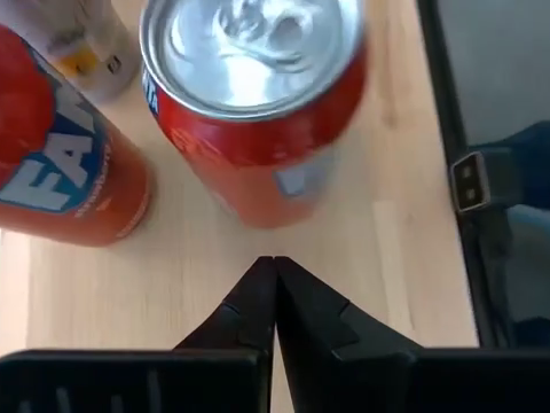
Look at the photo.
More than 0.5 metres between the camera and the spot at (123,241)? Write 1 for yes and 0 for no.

0

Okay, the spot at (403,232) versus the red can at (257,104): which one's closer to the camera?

the red can at (257,104)

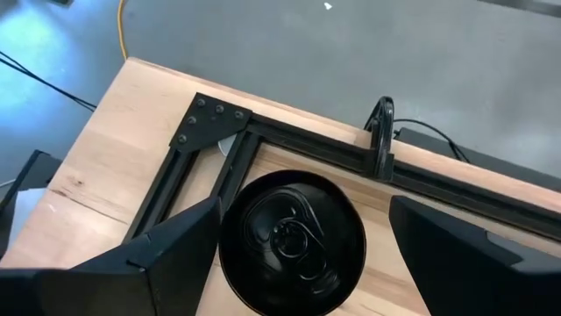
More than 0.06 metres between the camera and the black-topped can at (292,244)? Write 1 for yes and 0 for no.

1

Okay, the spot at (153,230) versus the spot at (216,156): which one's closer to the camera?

the spot at (153,230)

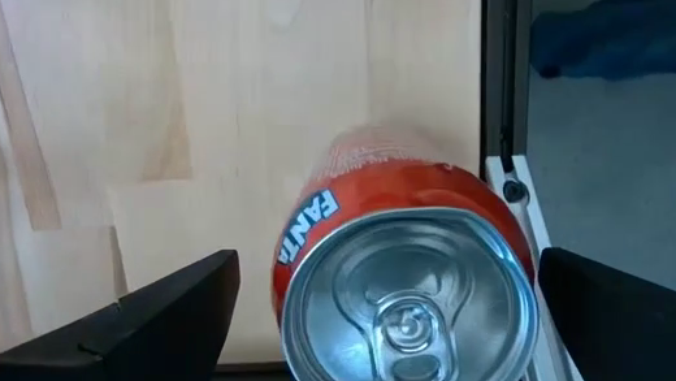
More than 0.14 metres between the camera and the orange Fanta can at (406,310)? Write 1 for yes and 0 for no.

0

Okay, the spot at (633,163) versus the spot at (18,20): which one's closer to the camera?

the spot at (18,20)

